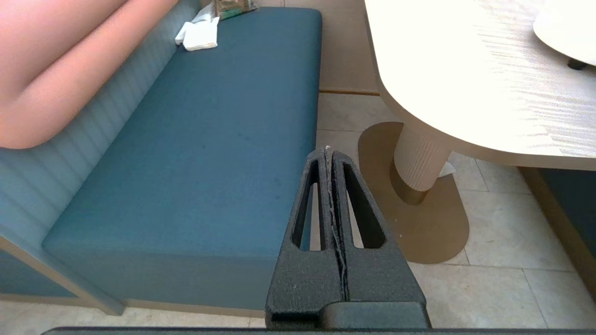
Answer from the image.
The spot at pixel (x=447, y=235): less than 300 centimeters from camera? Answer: Yes
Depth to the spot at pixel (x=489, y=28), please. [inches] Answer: The spot at pixel (x=489, y=28) sits about 21.5 inches away.
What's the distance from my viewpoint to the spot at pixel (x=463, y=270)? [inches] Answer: 37.7 inches from the camera.
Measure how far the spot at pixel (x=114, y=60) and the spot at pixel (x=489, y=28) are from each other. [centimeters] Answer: approx 79.3 centimeters
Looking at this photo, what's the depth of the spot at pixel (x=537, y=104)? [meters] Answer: The camera is 0.400 meters from the spot at pixel (x=537, y=104).
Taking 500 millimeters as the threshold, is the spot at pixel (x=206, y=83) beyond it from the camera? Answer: Yes
